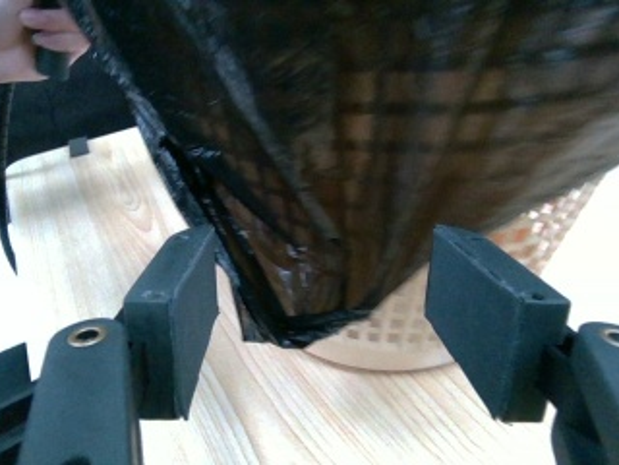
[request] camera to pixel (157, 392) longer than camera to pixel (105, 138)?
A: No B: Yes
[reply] A
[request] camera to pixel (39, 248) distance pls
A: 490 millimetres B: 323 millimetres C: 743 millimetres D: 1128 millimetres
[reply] B
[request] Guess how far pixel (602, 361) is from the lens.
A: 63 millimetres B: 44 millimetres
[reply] A
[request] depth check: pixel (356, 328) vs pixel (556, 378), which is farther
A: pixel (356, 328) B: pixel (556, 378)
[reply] A
